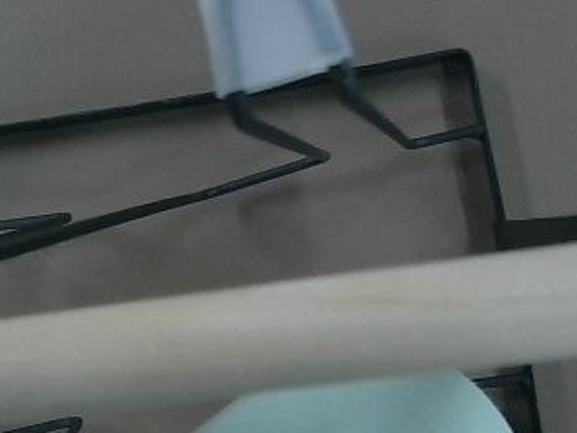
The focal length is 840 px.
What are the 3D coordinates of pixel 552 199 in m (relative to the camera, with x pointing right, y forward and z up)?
(0.085, 0.273, 0.006)

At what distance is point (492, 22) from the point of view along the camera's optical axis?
27.6cm

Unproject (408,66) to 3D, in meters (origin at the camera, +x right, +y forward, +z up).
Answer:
(0.039, 0.278, 0.049)

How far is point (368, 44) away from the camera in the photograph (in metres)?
0.281

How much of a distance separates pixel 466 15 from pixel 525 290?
0.192m

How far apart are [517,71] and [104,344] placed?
204mm

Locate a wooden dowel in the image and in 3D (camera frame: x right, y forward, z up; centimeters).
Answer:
(242, 324), at (-0.6, 10.7, -1.4)

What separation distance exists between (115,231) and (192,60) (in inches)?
2.53

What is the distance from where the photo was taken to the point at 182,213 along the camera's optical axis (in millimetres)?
287

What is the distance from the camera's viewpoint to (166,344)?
10.7 cm

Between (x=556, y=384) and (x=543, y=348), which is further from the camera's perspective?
(x=556, y=384)

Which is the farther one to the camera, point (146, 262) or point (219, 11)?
point (146, 262)

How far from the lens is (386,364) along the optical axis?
10.5cm

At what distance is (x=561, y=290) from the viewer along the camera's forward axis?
0.103 metres

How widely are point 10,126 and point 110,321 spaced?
20.2cm

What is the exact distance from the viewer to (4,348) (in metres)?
0.110

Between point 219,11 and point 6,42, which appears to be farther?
point 6,42

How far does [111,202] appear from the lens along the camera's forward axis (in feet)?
0.951
